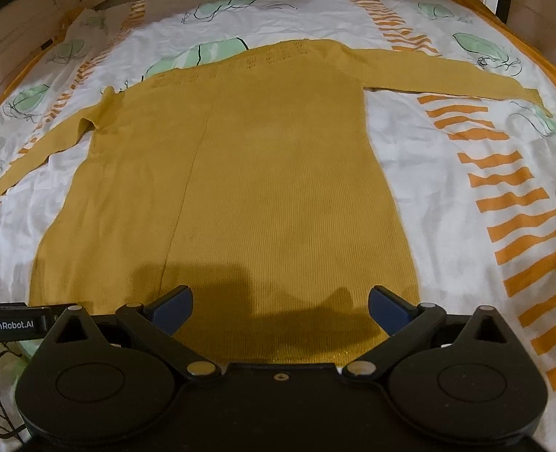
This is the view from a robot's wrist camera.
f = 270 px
Point 471,39 is at a depth of 394mm.
The distance between the camera and point 387,308 comes out to 108mm.
The nearer to the camera, of point 179,185 and point 372,327, is point 372,327.
Point 310,342 lies at roughly 162mm from the camera.
As far as I can tell, point 216,108 is 325mm from the camera.
The distance separating point 216,108 and point 179,185 is roughly 130mm.
In camera coordinates, point 325,42 has a depth of 383mm.
